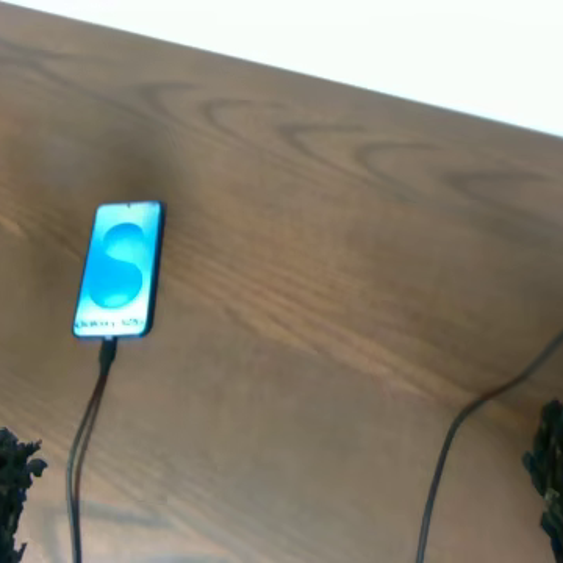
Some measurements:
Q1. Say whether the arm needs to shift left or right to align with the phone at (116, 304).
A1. Left, I think.

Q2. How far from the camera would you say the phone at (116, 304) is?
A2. It's 495 mm away.

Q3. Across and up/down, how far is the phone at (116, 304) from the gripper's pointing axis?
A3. Move 145 mm to the left and 157 mm down.

